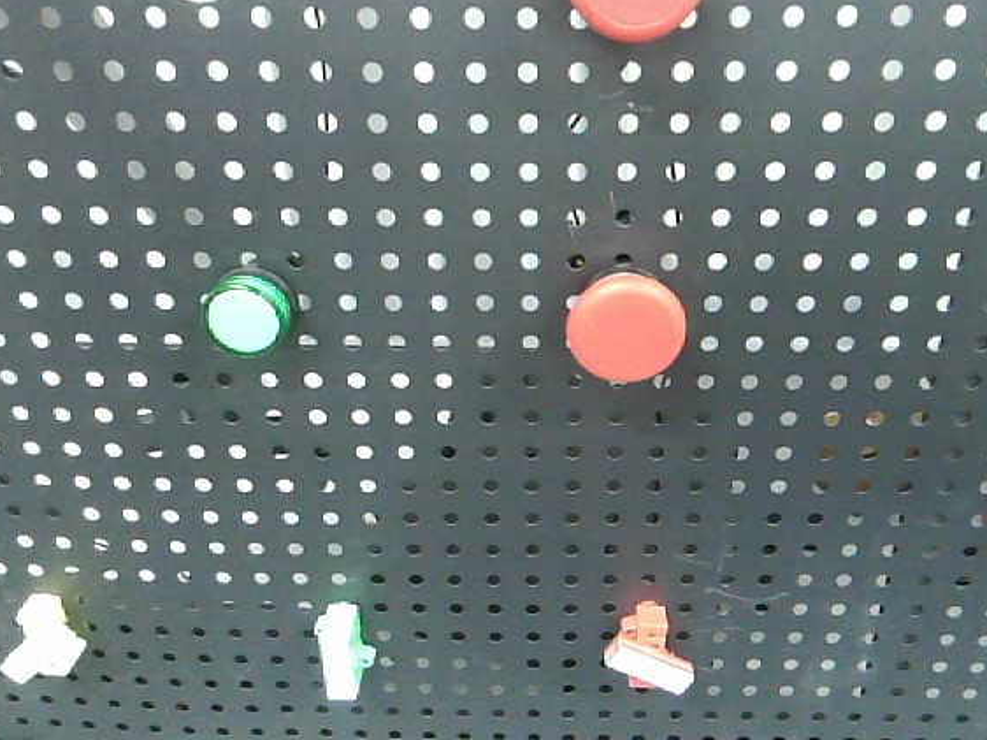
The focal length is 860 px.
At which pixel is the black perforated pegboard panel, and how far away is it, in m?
(861, 487), 0.335 m
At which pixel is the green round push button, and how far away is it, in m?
(243, 313), 0.287 m
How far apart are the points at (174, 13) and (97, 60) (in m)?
0.029
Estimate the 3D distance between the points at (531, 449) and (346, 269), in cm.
9.6
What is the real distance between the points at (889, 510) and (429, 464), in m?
0.180
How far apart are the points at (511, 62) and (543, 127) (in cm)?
2.2
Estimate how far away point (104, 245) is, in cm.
29.4
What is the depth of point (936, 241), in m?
0.289
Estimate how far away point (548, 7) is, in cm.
25.7
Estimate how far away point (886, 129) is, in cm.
27.2
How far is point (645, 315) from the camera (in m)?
0.274
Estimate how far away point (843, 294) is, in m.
0.297
